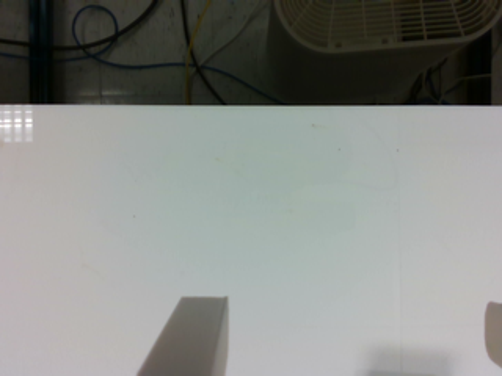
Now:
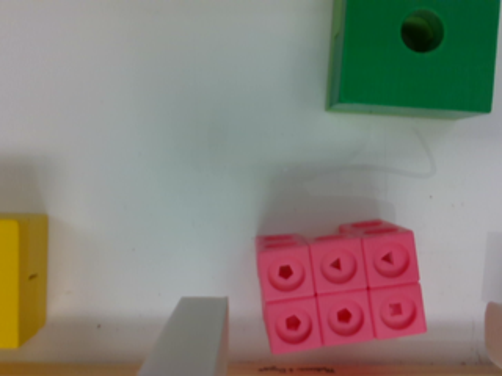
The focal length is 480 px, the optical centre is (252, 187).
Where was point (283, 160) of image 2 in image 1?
out of view
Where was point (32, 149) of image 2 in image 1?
out of view
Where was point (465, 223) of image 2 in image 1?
out of view
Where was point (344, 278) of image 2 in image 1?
out of view
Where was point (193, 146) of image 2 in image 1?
out of view
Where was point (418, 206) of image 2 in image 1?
out of view
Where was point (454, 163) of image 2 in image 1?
out of view
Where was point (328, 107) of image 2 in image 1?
out of view
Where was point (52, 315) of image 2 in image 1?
out of view
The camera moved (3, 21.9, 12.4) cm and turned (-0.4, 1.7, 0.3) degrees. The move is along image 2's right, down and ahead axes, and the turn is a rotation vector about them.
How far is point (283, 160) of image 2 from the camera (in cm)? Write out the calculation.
Match in image 1: out of view, so can't triangulate
Depth ≈ 20.0 cm
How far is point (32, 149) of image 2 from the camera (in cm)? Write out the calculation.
Match in image 1: out of view, so can't triangulate
Depth ≈ 19.7 cm
